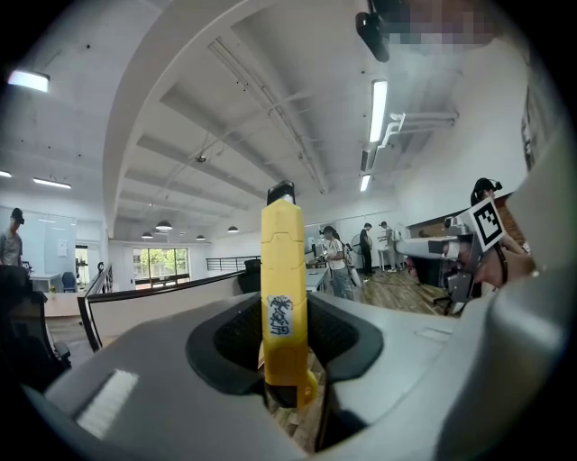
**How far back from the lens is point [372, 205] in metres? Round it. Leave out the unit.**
5.1

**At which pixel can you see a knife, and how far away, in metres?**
[283, 289], 0.1 meters

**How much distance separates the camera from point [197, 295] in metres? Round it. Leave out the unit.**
1.0

